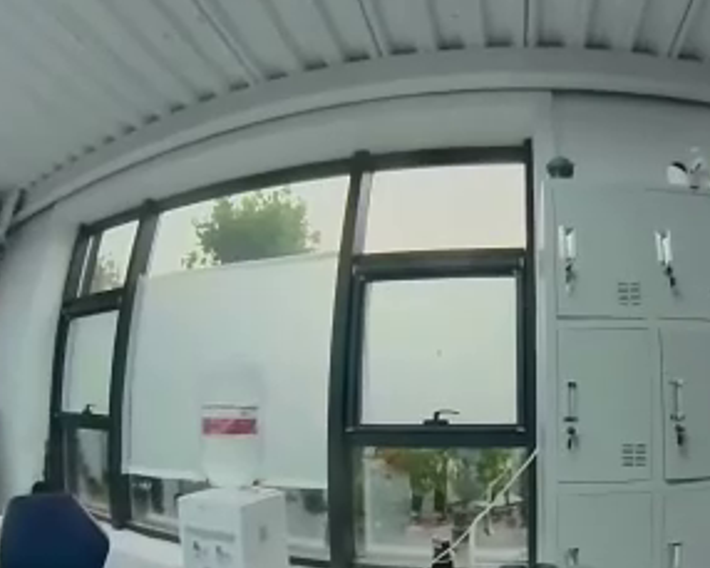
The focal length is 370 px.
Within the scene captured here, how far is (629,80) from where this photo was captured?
1475 millimetres

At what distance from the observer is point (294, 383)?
6.816ft

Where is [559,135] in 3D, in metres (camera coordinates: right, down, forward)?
(0.912, -0.779, 1.652)

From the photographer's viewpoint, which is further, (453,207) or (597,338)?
(453,207)

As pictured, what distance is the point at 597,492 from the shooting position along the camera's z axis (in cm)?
71.7

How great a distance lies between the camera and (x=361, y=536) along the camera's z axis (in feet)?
5.619

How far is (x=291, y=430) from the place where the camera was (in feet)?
6.585

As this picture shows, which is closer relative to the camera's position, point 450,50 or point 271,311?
point 450,50

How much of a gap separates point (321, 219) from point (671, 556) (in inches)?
92.02

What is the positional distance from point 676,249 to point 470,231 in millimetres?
1169

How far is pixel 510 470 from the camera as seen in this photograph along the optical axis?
149.7cm

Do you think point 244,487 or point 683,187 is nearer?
point 683,187

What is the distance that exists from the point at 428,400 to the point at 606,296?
1073 mm

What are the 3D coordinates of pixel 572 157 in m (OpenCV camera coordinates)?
(0.950, -0.653, 1.587)

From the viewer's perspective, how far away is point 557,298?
0.940 m

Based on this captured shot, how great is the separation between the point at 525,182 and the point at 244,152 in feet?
5.429

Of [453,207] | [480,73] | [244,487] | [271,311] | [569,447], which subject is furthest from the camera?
[271,311]

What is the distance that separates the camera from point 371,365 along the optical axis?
6.291ft

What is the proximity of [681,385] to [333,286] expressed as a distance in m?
1.756

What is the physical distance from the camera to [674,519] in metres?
0.592

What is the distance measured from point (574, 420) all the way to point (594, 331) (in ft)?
0.850

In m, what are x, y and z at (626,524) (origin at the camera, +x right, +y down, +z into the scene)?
(0.656, 0.616, 0.650)

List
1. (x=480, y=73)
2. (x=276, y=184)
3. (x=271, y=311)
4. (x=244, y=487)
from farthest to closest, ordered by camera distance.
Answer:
(x=276, y=184) > (x=271, y=311) > (x=480, y=73) > (x=244, y=487)
